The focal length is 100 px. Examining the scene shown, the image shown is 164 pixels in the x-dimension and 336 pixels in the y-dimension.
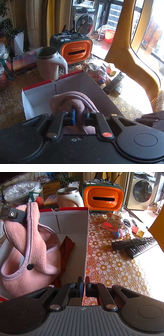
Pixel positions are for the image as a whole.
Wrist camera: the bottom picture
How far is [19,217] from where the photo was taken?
114mm

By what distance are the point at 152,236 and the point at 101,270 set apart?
0.929 feet

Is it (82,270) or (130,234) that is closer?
(82,270)

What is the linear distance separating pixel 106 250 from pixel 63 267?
14.3 cm

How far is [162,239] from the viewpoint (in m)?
0.529

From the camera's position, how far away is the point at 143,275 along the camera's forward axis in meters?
0.234

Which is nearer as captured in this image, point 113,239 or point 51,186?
point 113,239

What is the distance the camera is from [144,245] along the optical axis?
0.280 m

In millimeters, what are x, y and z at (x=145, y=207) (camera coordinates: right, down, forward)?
(1311, -985, 1487)

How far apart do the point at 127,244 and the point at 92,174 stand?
149.8cm

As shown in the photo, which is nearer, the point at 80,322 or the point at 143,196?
the point at 80,322

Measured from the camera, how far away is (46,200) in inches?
18.76

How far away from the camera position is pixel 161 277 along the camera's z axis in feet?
0.727

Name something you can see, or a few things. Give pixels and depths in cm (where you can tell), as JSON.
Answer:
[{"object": "orange tissue box", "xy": [103, 198], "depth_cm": 36.2}, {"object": "small pink toy", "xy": [120, 233], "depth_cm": 30.4}, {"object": "red folded cloth", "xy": [67, 246], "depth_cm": 26.5}, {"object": "white mug", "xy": [68, 198], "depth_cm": 30.6}, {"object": "pouch", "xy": [33, 254]}]

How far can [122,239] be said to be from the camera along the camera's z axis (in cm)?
31.2

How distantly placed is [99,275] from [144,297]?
0.614 feet

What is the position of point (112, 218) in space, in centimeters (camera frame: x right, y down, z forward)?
(11.7, -14.0, 34.1)

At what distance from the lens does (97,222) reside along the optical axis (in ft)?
1.241
